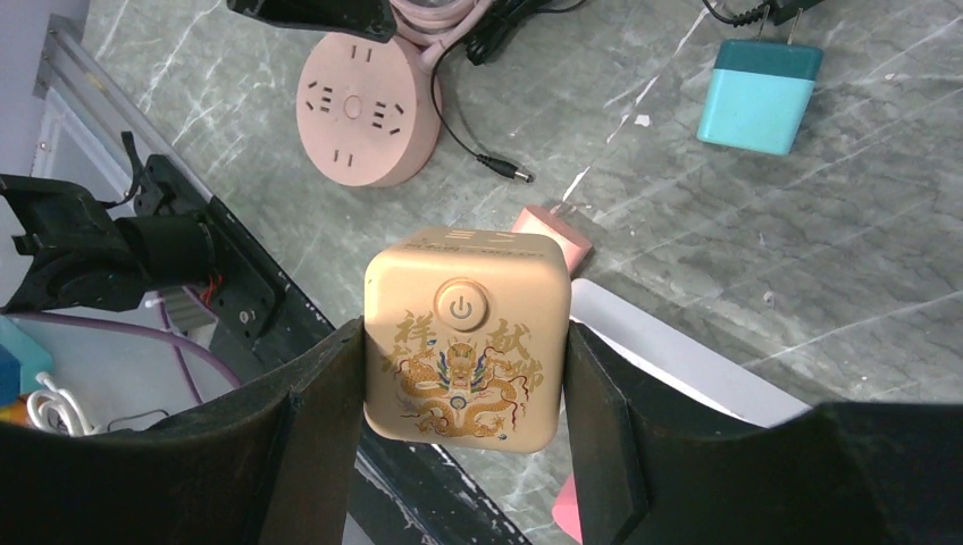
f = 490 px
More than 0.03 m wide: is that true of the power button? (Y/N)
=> N
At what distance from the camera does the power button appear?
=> 0.129 m
